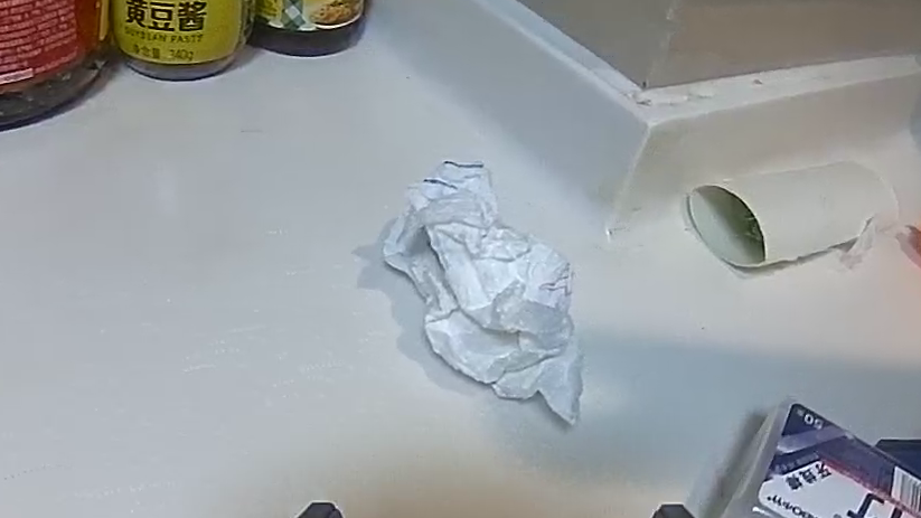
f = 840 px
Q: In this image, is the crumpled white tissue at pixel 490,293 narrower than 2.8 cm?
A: No.
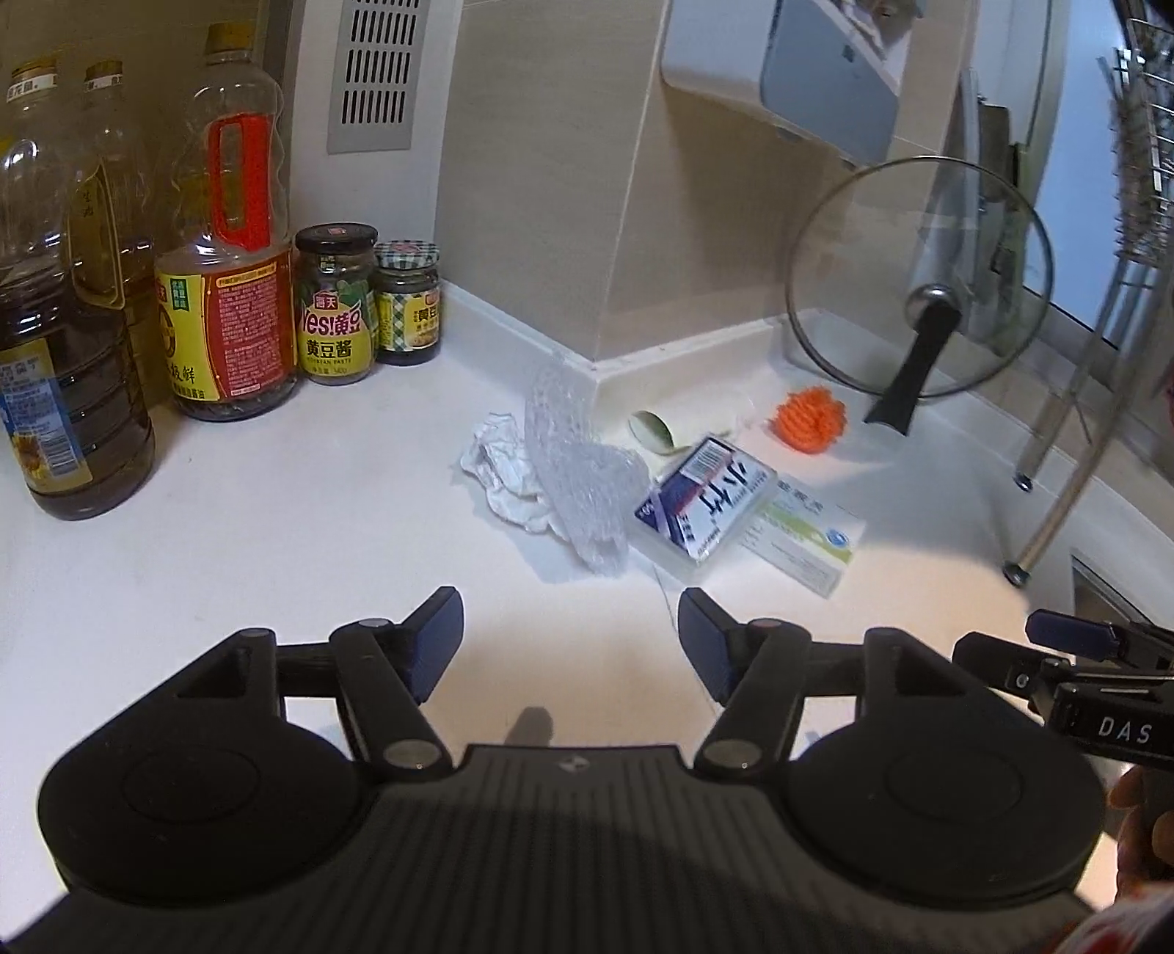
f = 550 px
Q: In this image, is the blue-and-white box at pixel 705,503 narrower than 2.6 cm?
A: No.
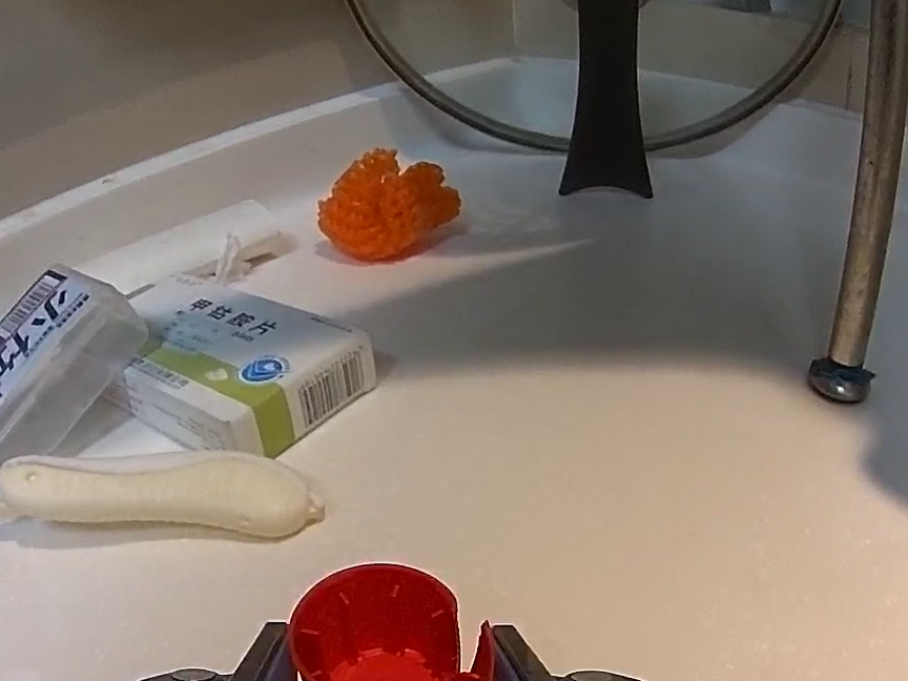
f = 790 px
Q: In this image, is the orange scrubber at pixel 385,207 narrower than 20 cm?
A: Yes.
